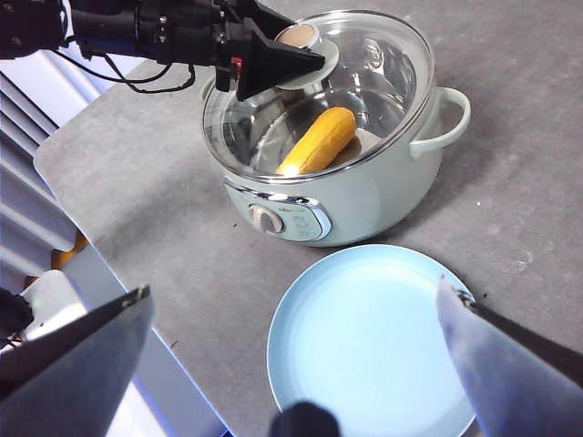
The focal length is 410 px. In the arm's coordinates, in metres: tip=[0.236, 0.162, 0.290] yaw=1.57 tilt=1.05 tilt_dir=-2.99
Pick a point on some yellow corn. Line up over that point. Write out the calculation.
Yellow corn: pixel (320, 140)
Where the gripper would land: below the picture
Error right in the picture ≈ -0.021 m
Error up in the picture ≈ 0.275 m
Picture right, in the arm's axes = (cos(yaw), sin(yaw)) = (cos(1.57), sin(1.57)) = (0.001, 1.000)
Picture up, in the arm's axes = (-sin(yaw), cos(yaw)) = (-1.000, 0.001)
Move = error right × picture right + error up × picture up = -0.021 × (0.001, 1.000) + 0.275 × (-1.000, 0.001) = (-0.275, -0.021) m
Target = tip + move = (0.236, 0.162) + (-0.275, -0.021) = (-0.039, 0.141) m
Distance to move = √((-0.275)² + (-0.021)²) = 0.276 m
Lined up already (within 0.02 m)? 0.276 ≥ 0.02, so no
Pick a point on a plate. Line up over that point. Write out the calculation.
Plate: pixel (365, 338)
Where the gripper would land: below the picture
Error right in the picture ≈ 0.000 m
Error up in the picture ≈ 0.088 m
Picture right, in the arm's axes = (cos(yaw), sin(yaw)) = (cos(1.57), sin(1.57)) = (0.001, 1.000)
Picture up, in the arm's axes = (-sin(yaw), cos(yaw)) = (-1.000, 0.001)
Move = error right × picture right + error up × picture up = 0.000 × (0.001, 1.000) + 0.088 × (-1.000, 0.001) = (-0.088, 0.000) m
Target = tip + move = (0.236, 0.162) + (-0.088, 0.000) = (0.148, 0.162) m
Distance to move = √((-0.088)² + 0.000²) = 0.088 m
Lined up already (within 0.02 m)? 0.088 ≥ 0.02, so no
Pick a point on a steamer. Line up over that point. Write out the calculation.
Steamer: pixel (365, 195)
Where the gripper would land: below the picture
Error right in the picture ≈ 0.020 m
Error up in the picture ≈ 0.187 m
Picture right, in the arm's axes = (cos(yaw), sin(yaw)) = (cos(1.57), sin(1.57)) = (0.001, 1.000)
Picture up, in the arm's axes = (-sin(yaw), cos(yaw)) = (-1.000, 0.001)
Move = error right × picture right + error up × picture up = 0.020 × (0.001, 1.000) + 0.187 × (-1.000, 0.001) = (-0.187, 0.020) m
Target = tip + move = (0.236, 0.162) + (-0.187, 0.020) = (0.049, 0.182) m
Distance to move = √((-0.187)² + 0.020²) = 0.188 m
Lined up already (within 0.02 m)? 0.188 ≥ 0.02, so no
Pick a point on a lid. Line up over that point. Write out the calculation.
Lid: pixel (383, 74)
Where the gripper would land: below the picture
Error right in the picture ≈ 0.056 m
Error up in the picture ≈ 0.349 m
Picture right, in the arm's axes = (cos(yaw), sin(yaw)) = (cos(1.57), sin(1.57)) = (0.001, 1.000)
Picture up, in the arm's axes = (-sin(yaw), cos(yaw)) = (-1.000, 0.001)
Move = error right × picture right + error up × picture up = 0.056 × (0.001, 1.000) + 0.349 × (-1.000, 0.001) = (-0.349, 0.056) m
Target = tip + move = (0.236, 0.162) + (-0.349, 0.056) = (-0.113, 0.218) m
Distance to move = √((-0.349)² + 0.056²) = 0.353 m
Lined up already (within 0.02 m)? 0.353 ≥ 0.02, so no
